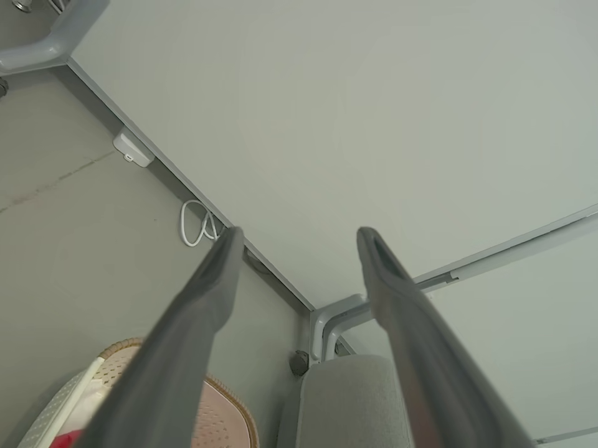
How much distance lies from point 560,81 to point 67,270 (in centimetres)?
97.3

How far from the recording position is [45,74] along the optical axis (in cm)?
65.4

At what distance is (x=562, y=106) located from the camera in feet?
1.876

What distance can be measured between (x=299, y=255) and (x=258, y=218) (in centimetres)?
16.3

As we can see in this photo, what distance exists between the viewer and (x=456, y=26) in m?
0.522

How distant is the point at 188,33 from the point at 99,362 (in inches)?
22.81

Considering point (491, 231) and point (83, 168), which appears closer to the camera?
point (83, 168)

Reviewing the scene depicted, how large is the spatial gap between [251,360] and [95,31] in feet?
2.676

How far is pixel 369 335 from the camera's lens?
1055mm

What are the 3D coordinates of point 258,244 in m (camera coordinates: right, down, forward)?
(-0.112, 0.059, 0.871)

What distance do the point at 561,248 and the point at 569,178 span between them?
0.210m

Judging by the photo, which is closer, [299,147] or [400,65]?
[400,65]

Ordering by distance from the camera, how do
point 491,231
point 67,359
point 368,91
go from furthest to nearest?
point 491,231 > point 368,91 > point 67,359

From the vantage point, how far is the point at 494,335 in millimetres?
962

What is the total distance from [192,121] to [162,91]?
3.30 inches

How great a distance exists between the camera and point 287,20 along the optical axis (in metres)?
0.552

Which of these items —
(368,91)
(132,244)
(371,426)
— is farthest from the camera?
(132,244)

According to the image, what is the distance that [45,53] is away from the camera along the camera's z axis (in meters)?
0.582

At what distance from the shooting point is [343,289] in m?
0.936

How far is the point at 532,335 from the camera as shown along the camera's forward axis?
93.8cm

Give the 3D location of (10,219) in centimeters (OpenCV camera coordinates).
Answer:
(-46.5, -0.6, 49.1)

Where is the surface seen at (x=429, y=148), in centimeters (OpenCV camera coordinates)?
(28.8, -16.7, 65.6)
